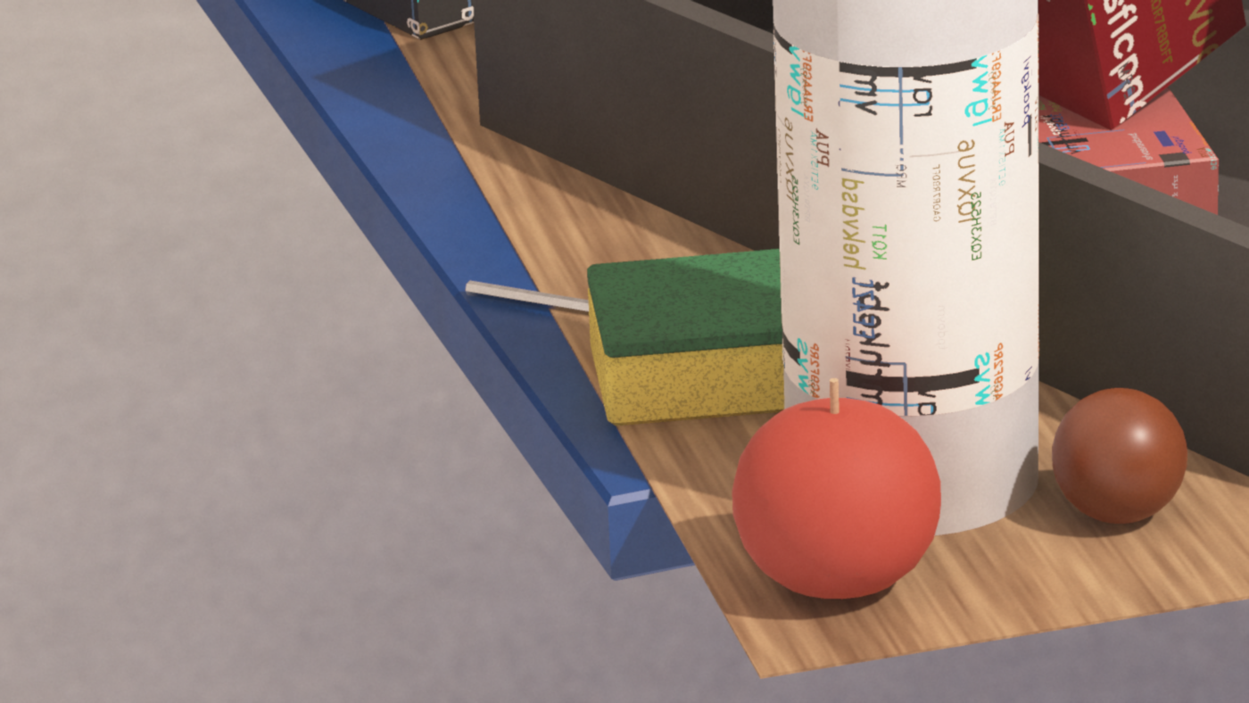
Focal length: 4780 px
Estimate the distance between the camera and the point at (973, 157).
136cm
What depth would a depth sensor at the camera report for the point at (392, 670)?
262cm
Is distance camera to the ball near (1119, 456) smaller than 280cm?
Yes
